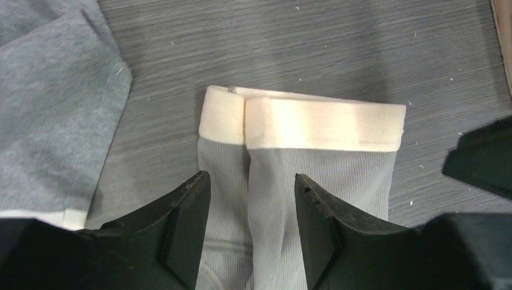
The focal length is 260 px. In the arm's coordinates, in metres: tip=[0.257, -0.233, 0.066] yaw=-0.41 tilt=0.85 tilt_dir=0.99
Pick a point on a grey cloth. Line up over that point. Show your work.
Grey cloth: at (66, 75)
Spot straight below the gripper: (241, 169)
Error right in the picture ≈ -0.101 m
Error up in the picture ≈ 0.057 m
Picture right, in the arm's axes = (cos(yaw), sin(yaw)) = (cos(-0.41), sin(-0.41)) = (0.917, -0.399)
Picture up, in the arm's axes = (-sin(yaw), cos(yaw)) = (0.399, 0.917)
Move = error right · picture right + error up · picture up = -0.101 · (0.917, -0.399) + 0.057 · (0.399, 0.917) = (-0.070, 0.093) m
New position = tip + move = (0.257, -0.233) + (-0.070, 0.093) = (0.187, -0.140) m
Length of the move = √((-0.070)² + 0.093²) = 0.116 m
Lined up before moving (within 0.02 m)? 0.116 ≥ 0.02, so no
